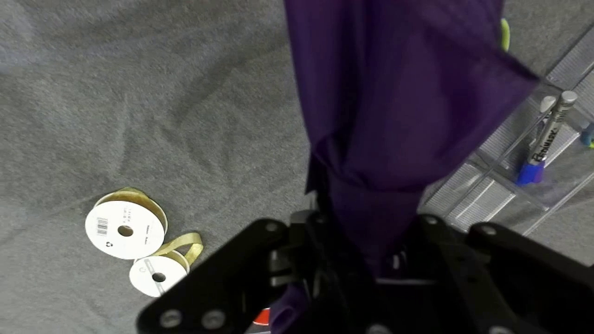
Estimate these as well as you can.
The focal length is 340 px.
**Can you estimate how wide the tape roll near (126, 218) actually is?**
10.5 cm

